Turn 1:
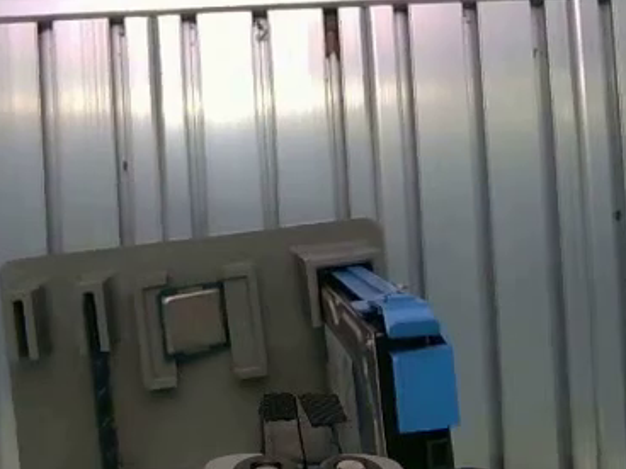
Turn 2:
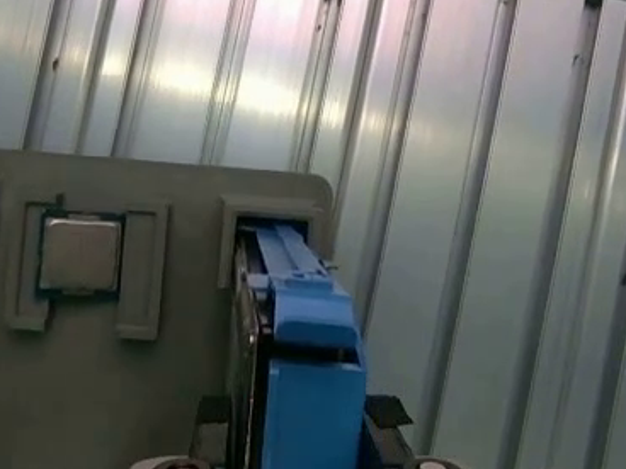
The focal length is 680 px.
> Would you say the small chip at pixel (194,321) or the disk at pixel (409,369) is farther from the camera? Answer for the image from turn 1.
The small chip
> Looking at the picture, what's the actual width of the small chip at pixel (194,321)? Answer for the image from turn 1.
Approx. 1.3 inches
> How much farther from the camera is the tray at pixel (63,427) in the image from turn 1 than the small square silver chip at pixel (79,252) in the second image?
2.9 inches
